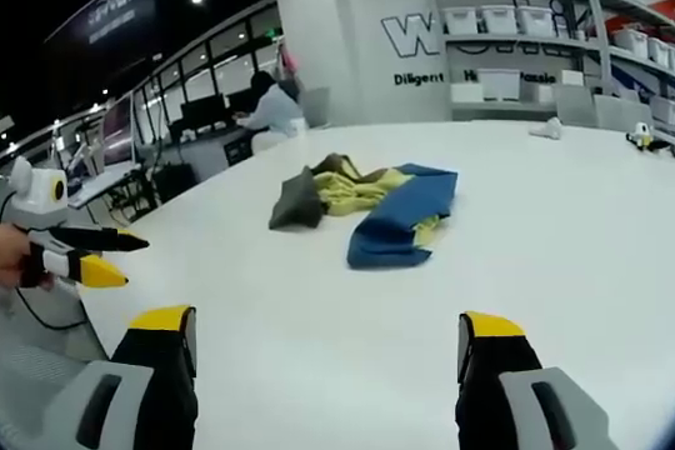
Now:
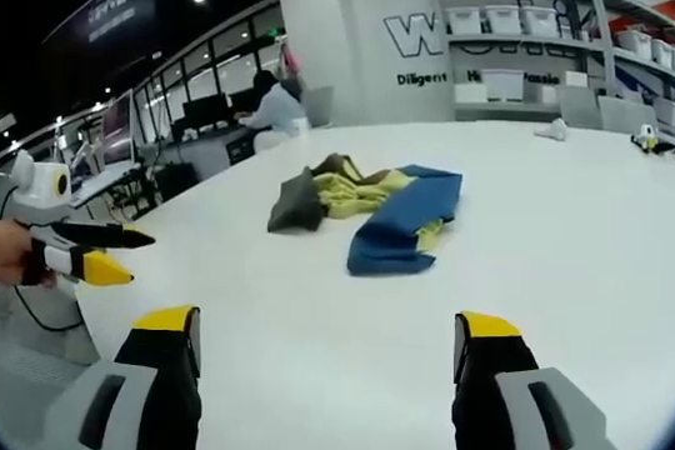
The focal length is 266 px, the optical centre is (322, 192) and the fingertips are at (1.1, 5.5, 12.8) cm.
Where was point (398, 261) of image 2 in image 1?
[396, 255]
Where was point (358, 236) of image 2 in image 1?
[357, 232]
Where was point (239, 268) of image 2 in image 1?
[241, 265]
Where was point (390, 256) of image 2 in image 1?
[388, 251]
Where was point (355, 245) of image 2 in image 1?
[355, 241]
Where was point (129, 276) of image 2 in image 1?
[124, 279]
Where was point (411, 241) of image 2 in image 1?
[409, 236]
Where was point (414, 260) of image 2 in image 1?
[411, 254]
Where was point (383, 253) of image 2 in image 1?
[382, 248]
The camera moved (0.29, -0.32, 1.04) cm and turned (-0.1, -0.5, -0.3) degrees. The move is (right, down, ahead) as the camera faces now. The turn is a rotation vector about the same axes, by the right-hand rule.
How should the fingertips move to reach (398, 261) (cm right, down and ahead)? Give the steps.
Same point in image 1: (396, 255)
Lens distortion: small
Without the rotation = (396, 255) rotated by (0.1, 0.5, 0.3) degrees = (398, 255)
Parallax in y = 255 - 261 = -6 px, too small to triangulate
Depth by eye ≈ 27.9 cm
Right of the camera ≈ 8.4 cm
Down from the camera ≈ 7.7 cm
From the fingertips = (right, down, depth) - fingertips = (8.4, 7.7, 27.9) - (1.1, 5.5, 12.8) = (7.3, 2.2, 15.1) cm
Would the fingertips close on that exact spot? no
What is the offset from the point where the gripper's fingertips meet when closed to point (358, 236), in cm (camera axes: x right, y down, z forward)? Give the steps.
Same point in image 1: (357, 232)
Lens distortion: small
Without the rotation = (357, 232) rotated by (0.1, 0.5, 0.3) degrees = (359, 232)
Parallax in y = 232 - 236 = -4 px, too small to triangulate
Depth by eye ≈ 33.4 cm
Right of the camera = (x - centre x) · depth / focal length = (358 - 322) · 33.4 / 266 = 4.5 cm
Down from the camera = (y - centre y) · depth / focal length = (236 - 192) · 33.4 / 266 = 5.5 cm
From the fingertips = (right, down, depth) - fingertips = (4.5, 5.5, 33.4) - (1.1, 5.5, 12.8) = (3.4, 0.0, 20.6) cm
Would the fingertips close on that exact spot? no
